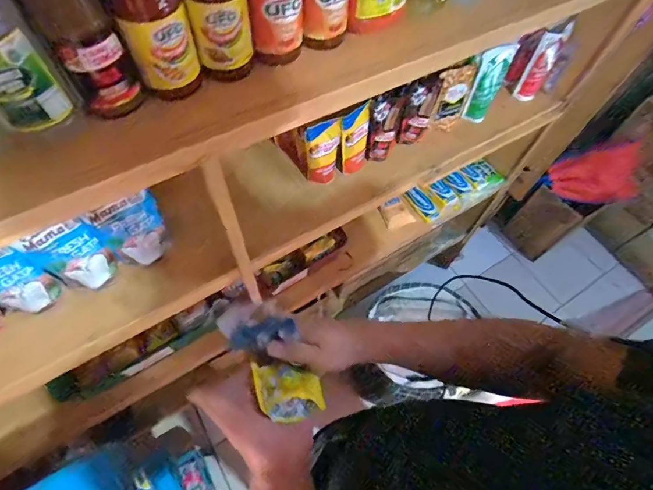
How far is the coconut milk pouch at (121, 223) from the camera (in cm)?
55.6
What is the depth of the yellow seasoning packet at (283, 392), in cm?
41.6
